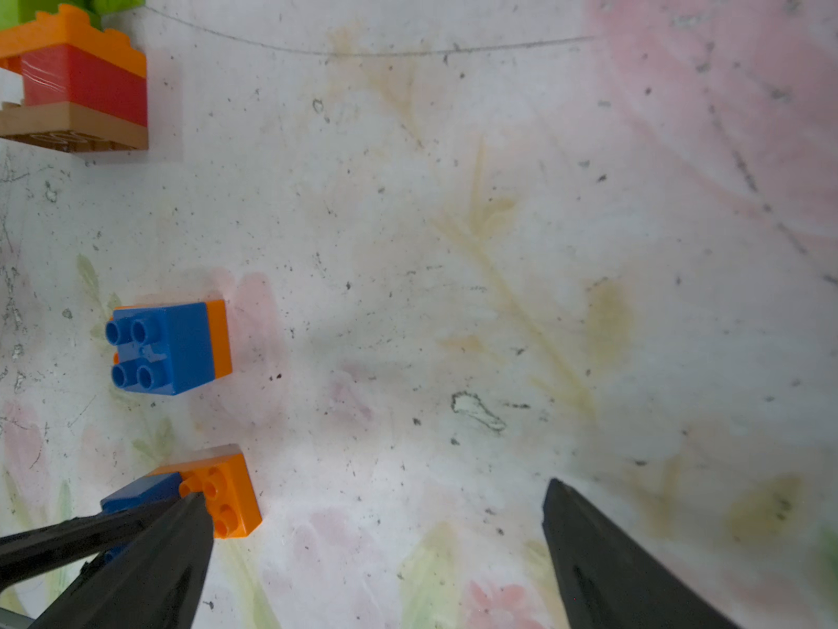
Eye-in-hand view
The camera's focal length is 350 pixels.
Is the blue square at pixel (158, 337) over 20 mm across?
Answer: yes
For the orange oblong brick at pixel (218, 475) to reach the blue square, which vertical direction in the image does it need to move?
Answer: up
